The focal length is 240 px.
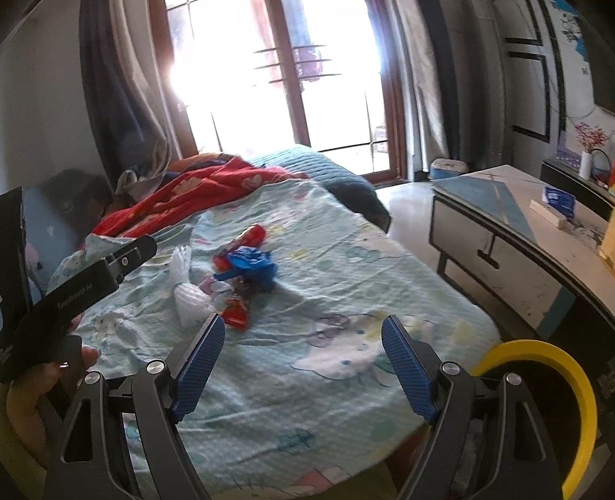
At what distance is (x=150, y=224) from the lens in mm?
495

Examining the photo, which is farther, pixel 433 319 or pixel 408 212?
pixel 408 212

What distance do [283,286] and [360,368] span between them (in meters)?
0.137

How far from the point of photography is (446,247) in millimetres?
849

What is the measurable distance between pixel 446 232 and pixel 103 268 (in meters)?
0.972

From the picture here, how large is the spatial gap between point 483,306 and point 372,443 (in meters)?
0.904

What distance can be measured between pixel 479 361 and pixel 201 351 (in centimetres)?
24.7

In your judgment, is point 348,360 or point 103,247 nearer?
point 348,360

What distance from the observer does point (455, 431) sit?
4.4 centimetres

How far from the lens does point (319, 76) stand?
1.460 m

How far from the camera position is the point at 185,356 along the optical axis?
80 mm

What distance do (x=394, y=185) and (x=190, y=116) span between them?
167.5cm

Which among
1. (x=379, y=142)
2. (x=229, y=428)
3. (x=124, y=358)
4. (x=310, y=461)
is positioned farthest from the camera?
(x=379, y=142)

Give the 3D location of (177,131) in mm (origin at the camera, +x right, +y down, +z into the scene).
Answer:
(-868, -803, 1324)

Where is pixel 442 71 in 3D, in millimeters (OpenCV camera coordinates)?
(1024, -1356, 1260)

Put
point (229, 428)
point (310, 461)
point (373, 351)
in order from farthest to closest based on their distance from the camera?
point (373, 351) → point (229, 428) → point (310, 461)

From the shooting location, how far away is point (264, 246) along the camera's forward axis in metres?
0.380

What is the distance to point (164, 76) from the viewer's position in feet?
3.547

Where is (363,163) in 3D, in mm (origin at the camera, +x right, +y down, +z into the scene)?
(474, -727, 1933)

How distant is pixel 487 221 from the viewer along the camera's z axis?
0.603 m

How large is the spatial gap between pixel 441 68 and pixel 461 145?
0.679 m

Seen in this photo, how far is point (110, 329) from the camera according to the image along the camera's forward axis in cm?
26.9

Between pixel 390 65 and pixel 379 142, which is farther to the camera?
pixel 379 142
